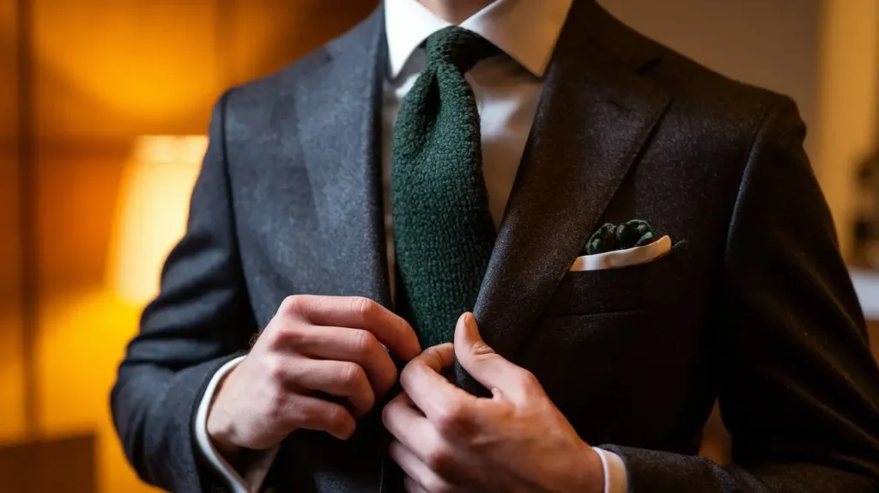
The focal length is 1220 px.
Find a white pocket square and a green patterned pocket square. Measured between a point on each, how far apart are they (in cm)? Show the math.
White pocket square: pixel (623, 257), depth ≈ 96.8 cm
Green patterned pocket square: pixel (619, 237), depth ≈ 96.9 cm
Gap across the image ≈ 1.6 cm
Depth gap = 96.9 - 96.8 = 0.1 cm
Straight-line distance = √(gap across the image² + depth gap²) = √(1.6² + 0.1²) = 1.6 cm
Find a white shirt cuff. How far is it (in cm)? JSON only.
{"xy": [215, 456], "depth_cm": 105.2}
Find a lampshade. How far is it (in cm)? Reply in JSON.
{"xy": [151, 211], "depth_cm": 163.6}
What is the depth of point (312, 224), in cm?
105.7
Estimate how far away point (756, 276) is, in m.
0.998
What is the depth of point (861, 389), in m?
1.020
